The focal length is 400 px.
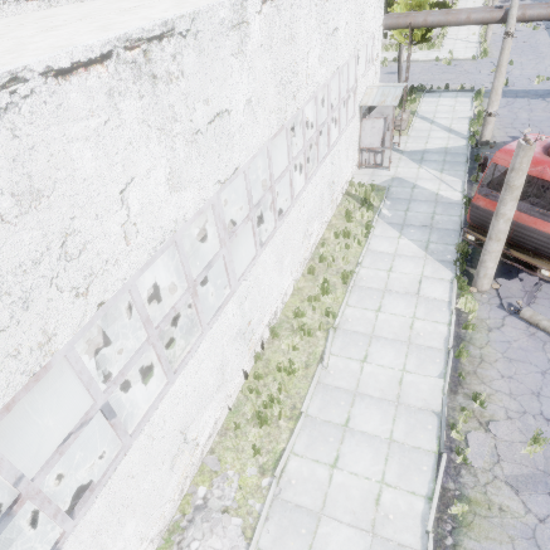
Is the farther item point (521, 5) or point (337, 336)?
point (521, 5)

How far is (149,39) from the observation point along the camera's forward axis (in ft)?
17.8

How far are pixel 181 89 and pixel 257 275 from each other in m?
4.95

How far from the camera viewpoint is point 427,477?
820 centimetres

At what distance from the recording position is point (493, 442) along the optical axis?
8.65 metres

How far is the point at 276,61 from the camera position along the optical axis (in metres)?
9.25

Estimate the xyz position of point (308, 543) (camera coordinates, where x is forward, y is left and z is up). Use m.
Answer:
(7.45, -0.63, -5.07)

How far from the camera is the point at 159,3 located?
57.1ft

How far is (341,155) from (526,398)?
10.9 meters

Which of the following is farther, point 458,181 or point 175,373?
point 458,181

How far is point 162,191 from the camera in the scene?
20.3ft

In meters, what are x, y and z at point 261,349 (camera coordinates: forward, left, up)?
(11.30, 0.41, -2.10)

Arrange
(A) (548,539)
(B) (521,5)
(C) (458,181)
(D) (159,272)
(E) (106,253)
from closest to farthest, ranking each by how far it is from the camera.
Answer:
(E) (106,253) → (A) (548,539) → (D) (159,272) → (C) (458,181) → (B) (521,5)

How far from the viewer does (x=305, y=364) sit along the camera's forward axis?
1077 cm

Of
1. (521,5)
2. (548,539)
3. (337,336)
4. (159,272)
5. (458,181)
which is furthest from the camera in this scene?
(521,5)

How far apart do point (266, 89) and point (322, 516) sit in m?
8.97

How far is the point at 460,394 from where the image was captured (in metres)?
9.63

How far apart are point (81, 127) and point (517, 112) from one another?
25659mm

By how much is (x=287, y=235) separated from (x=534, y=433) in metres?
7.64

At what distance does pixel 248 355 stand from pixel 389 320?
4.29 meters

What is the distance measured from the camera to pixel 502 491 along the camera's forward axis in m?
7.87

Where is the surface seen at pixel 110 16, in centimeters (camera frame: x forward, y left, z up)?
(1484, 602, 936)

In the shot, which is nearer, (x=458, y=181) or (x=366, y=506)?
(x=366, y=506)
